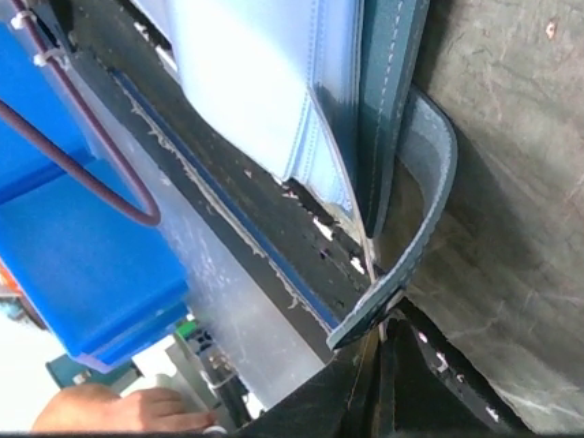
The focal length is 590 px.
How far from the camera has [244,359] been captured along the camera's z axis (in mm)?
563

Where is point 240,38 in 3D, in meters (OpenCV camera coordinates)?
(-0.010, -0.038, 0.134)

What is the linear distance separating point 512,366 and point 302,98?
85mm

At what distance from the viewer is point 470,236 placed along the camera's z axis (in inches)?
5.11

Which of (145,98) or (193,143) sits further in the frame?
(145,98)

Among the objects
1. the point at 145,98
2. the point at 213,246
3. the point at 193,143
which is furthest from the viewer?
the point at 213,246

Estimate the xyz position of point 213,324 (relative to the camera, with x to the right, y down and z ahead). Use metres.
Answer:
(-0.076, 0.106, 0.616)

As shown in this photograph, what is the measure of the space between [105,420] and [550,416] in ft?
2.844

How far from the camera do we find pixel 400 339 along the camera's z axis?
0.390ft

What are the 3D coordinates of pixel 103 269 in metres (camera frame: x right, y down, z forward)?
(-0.158, 0.045, 0.546)

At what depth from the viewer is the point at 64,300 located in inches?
20.88

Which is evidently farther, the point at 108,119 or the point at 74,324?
the point at 74,324

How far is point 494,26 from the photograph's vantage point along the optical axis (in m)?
0.092

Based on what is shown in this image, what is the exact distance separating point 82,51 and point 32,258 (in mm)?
234

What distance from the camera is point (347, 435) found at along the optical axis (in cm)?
7.7

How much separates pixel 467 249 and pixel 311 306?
133 millimetres

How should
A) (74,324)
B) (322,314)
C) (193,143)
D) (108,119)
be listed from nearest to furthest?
(322,314) < (193,143) < (108,119) < (74,324)

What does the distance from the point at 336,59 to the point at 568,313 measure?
0.069m

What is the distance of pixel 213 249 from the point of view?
37.7 cm

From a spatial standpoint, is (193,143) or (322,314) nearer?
(322,314)

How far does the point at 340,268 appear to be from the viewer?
0.212 metres

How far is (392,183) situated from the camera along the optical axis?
5.80 inches

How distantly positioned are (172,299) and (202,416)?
354mm
